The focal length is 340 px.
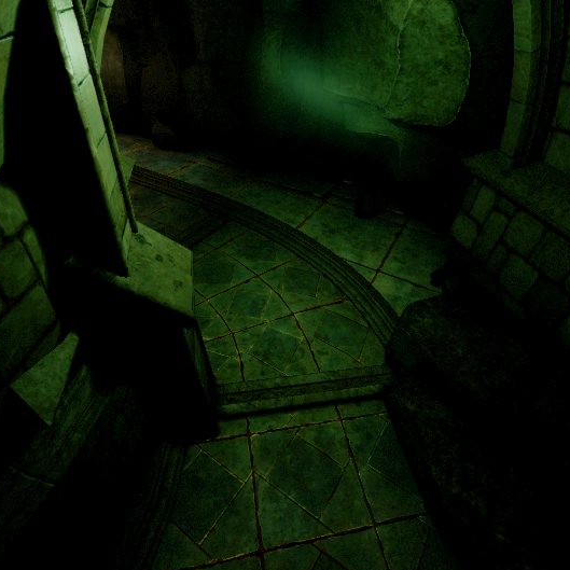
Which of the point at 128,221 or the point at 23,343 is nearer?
the point at 23,343

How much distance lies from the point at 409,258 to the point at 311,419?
410cm

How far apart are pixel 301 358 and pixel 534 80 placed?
16.6 ft

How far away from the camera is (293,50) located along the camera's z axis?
8.05m

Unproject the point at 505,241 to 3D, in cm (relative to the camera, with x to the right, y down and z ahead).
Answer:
(374, -73, 569)

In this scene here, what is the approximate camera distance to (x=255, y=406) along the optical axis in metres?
4.53

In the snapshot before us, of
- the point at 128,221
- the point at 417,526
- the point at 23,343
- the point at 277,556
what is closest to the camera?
the point at 23,343

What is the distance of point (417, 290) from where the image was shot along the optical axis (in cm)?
625

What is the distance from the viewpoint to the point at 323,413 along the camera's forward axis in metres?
4.58

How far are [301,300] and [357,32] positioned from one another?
504 centimetres

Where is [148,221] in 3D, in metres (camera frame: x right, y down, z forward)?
(-3.11, -1.45, 7.99)

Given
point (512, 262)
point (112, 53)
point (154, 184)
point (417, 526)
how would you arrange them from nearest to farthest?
point (417, 526)
point (512, 262)
point (154, 184)
point (112, 53)

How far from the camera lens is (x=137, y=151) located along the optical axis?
10454 millimetres

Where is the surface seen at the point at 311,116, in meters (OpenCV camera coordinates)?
(0.75, -4.62, 9.45)

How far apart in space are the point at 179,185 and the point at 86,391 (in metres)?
7.22

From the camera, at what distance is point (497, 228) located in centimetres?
586

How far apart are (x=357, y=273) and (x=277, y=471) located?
376cm

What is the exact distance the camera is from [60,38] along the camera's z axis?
5.64 ft

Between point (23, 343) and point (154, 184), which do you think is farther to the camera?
point (154, 184)

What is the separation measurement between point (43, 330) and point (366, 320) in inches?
185

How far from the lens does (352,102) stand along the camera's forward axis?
7556 mm

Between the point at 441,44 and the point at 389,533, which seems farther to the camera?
the point at 441,44

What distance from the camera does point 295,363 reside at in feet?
17.0
